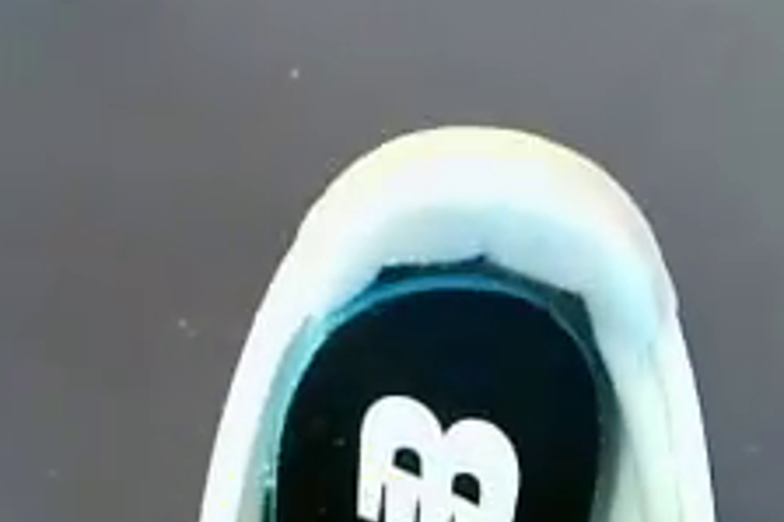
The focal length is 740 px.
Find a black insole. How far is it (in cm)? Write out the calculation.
Location: (446, 404)
Opposite edges: (281, 437), (600, 437)
Span in pixels = 600 - 281 = 319 px
Real span: about 5.1 cm
Distance from the camera = focal length * real span / span in pixels = 740 * 5.1 / 319 = 11.8 cm
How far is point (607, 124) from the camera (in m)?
0.220
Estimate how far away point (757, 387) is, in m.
0.202
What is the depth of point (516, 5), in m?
0.229
